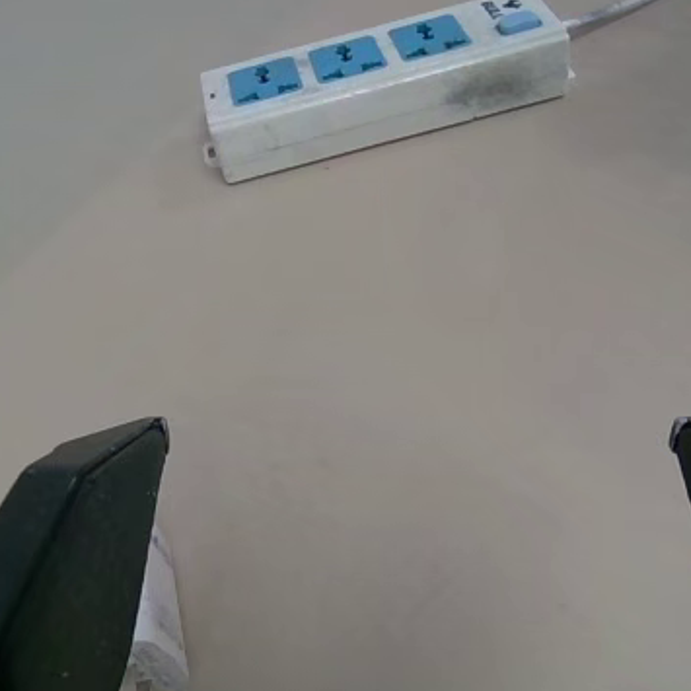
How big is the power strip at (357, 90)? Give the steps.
Actual size ≈ 16.8 cm
Edge pixels: (209, 129), (567, 35)
Size in the image = √((567 - 209)² + (129 - 35)²) = 370 px
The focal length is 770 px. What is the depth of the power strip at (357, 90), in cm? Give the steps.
Depth = focal length × actual size / size in the image = 770 × 16.8 / 370 = 35.0 cm
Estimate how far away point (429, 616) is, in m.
0.22
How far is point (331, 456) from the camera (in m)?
0.26
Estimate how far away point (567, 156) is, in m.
0.33
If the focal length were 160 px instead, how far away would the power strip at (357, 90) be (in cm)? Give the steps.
Depth = focal length × actual size / size in the image = 160 × 16.8 / 370 = 7.3 cm
